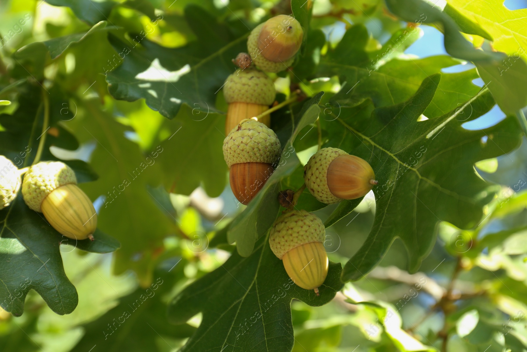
Q1. Range to the green oak leaf near column 419, row 170 (millimeters)?
A1. About 197 mm.

Q2. Tell me the distance between the camera and the stem near column 43, row 128. (in millimeters)
A2. Maybe 257 mm.

Q3. How far is the acorn near column 300, row 247 to the cluster of acorns near column 265, row 152 (millimeters)?
A3. Best guess: 33 mm.

Q4. I'd like the distance from the camera to the surface at column 285, row 198. (in millimeters)
A4. Around 194 mm.

Q5. From where this photo was taken, how far away is the acorn near column 300, row 247 (millimeters)?
A5. Around 190 mm.

Q6. Can you tell how far the brown acorn near column 250, row 158 is from the camera (millimeters)?
A6. About 191 mm.

